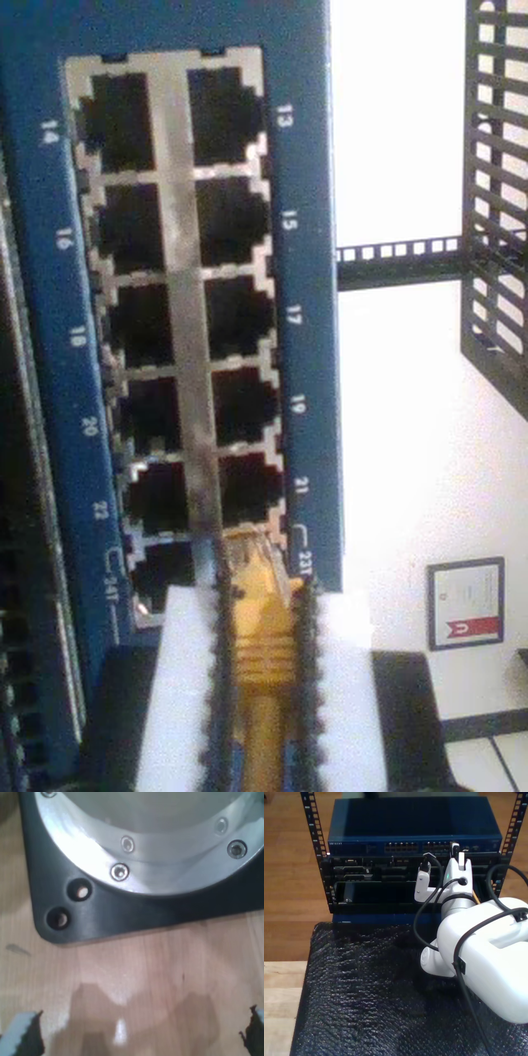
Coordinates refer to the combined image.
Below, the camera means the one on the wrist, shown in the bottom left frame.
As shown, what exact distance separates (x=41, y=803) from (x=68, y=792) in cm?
5.4

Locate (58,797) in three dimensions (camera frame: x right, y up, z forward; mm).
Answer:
(-35, 59, 172)

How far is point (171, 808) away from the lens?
120 mm

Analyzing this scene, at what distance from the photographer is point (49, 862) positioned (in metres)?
0.180

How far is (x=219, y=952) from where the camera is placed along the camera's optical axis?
0.170 meters

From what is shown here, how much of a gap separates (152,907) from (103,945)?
31 millimetres

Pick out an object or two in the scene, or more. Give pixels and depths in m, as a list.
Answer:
- black base plate [140,918]: 0.172 m

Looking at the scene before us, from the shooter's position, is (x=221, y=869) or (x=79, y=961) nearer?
(x=221, y=869)

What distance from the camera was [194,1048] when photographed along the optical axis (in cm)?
16.6

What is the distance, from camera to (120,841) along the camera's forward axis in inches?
6.05

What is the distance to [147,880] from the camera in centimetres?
16.2

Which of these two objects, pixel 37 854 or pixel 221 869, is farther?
pixel 37 854

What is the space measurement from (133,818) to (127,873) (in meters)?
0.040

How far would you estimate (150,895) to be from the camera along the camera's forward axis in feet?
0.532

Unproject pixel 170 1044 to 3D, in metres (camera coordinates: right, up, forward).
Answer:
(0.018, -0.056, 0.168)

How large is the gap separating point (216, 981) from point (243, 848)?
6.3 centimetres

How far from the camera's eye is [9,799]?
0.639 ft
